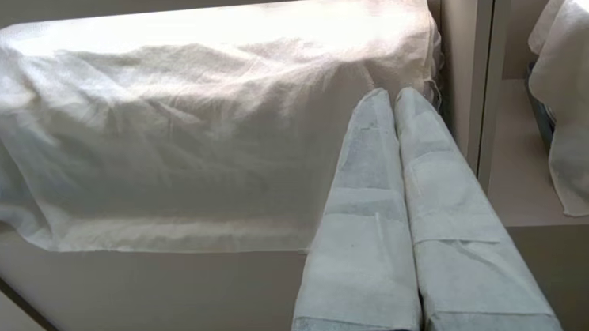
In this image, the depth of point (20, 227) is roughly 89.7 centimetres.
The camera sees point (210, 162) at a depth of 80.6 centimetres.
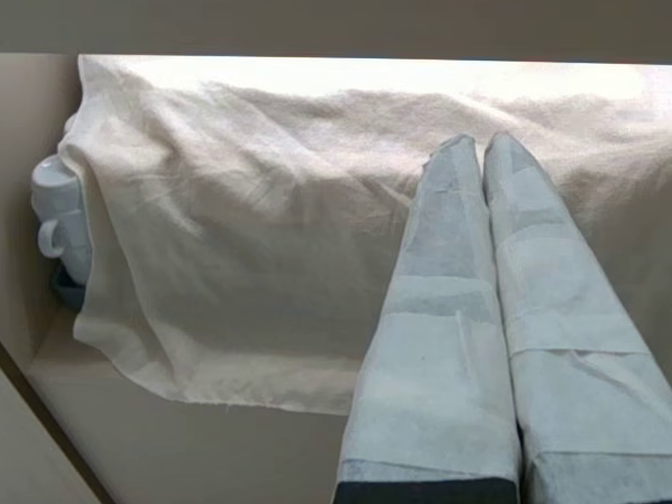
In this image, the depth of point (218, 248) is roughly 75.2 centimetres.
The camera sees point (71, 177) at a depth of 73.8 centimetres.
